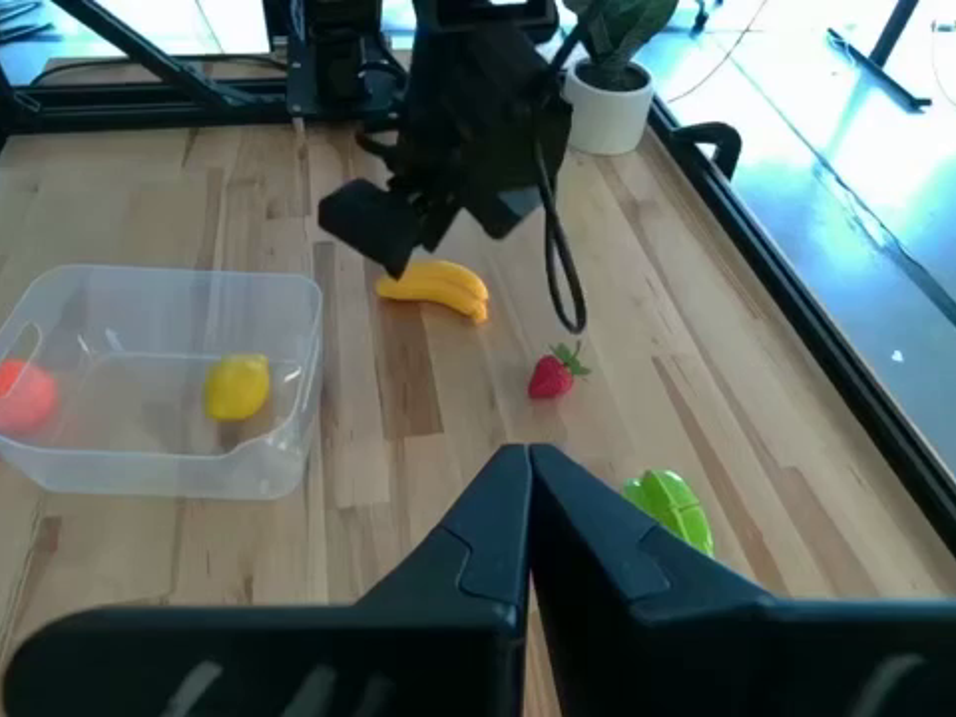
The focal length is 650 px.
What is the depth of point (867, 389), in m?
0.50
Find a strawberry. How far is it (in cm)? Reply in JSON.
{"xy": [560, 367], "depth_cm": 48.6}
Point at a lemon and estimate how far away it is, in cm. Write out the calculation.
Location: (236, 385)
Opposite edges: (238, 355), (238, 419)
Size in pixels = 419 − 355 = 64 px
True size ≈ 4.5 cm
Depth = focal length × true size ÷ size in pixels = 650 × 4.5 ÷ 64 = 45.7 cm
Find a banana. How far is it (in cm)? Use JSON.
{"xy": [441, 291], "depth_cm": 53.6}
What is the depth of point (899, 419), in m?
0.48
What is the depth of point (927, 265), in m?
2.09
